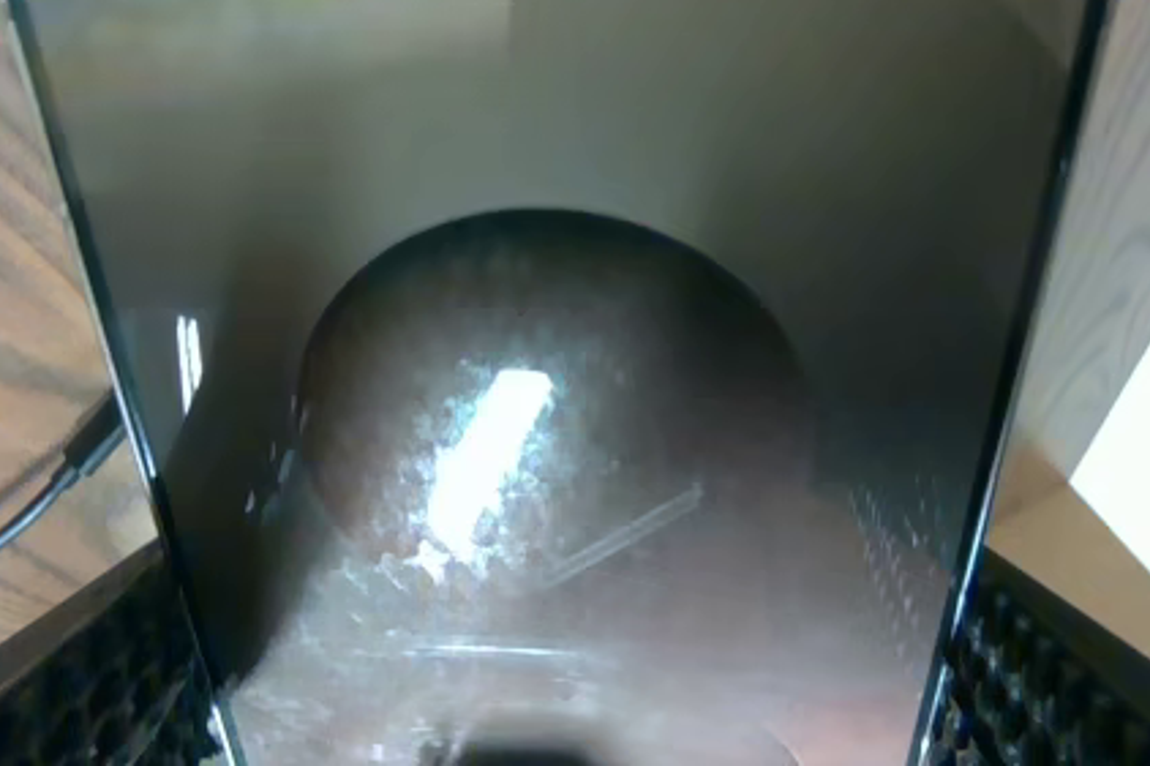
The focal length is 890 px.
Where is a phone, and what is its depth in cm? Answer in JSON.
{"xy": [565, 94], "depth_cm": 7.1}
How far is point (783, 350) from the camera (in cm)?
8.0
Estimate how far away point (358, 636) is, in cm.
9.4
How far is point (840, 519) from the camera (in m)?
0.086
